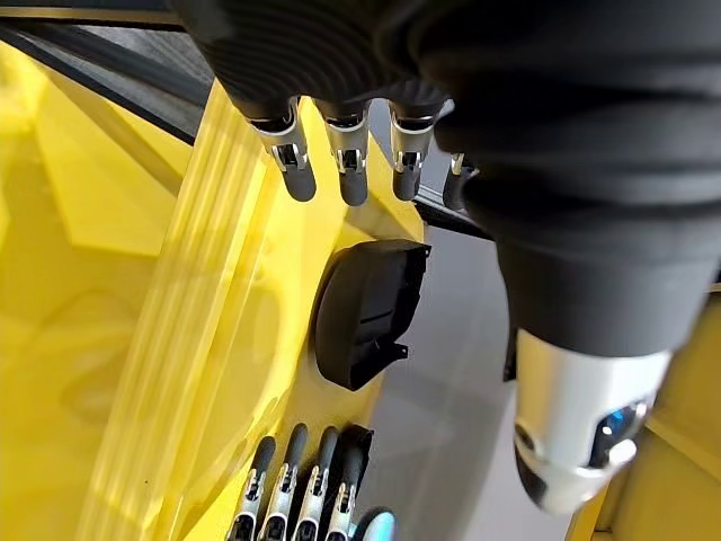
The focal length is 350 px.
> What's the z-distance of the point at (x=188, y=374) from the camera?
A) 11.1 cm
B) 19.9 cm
B
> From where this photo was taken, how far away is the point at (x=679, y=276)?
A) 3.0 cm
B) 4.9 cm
B
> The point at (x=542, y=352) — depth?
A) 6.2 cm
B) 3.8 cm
A
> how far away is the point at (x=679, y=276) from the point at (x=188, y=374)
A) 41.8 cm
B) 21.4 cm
B
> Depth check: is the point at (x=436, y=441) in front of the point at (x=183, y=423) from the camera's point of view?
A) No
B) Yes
A
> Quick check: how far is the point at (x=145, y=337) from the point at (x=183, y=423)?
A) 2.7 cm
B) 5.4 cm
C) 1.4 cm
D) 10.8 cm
B
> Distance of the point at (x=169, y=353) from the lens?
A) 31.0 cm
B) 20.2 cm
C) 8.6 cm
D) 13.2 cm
B
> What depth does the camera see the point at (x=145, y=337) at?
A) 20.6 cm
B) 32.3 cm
A
